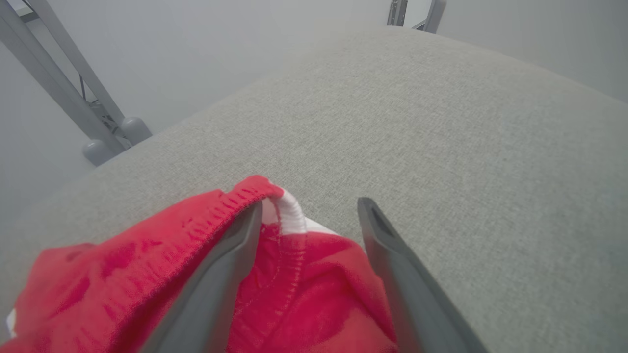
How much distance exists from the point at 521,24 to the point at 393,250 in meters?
0.967

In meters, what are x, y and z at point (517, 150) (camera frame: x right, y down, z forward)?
(0.166, -0.017, 0.191)

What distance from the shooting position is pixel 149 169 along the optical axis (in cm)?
18.9

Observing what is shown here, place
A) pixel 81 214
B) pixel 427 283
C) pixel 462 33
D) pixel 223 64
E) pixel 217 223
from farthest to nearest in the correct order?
pixel 462 33 > pixel 223 64 > pixel 81 214 > pixel 217 223 > pixel 427 283

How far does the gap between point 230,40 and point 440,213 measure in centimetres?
51.0

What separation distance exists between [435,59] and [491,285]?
0.895 feet

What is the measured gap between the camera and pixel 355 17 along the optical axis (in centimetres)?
72.4

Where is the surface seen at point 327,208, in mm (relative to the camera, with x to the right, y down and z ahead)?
(9, 24, 157)

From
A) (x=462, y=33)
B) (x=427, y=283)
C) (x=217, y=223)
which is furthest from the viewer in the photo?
(x=462, y=33)

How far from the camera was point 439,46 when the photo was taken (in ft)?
1.073

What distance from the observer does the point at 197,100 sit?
50.3 centimetres

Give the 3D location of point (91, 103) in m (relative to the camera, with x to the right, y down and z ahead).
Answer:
(-0.351, -0.108, 0.365)

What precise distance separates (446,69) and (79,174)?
0.581 m

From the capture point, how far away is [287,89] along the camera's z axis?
0.261 metres

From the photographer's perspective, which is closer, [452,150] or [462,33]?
[452,150]

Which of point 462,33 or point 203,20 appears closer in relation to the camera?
point 203,20

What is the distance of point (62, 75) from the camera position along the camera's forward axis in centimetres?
32.1

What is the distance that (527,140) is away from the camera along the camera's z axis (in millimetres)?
199

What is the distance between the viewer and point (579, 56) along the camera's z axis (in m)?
0.628

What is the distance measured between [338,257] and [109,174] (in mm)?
197

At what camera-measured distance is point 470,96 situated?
24.1 cm

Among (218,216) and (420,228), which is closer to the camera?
(218,216)

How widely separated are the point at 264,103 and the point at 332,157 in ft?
0.343
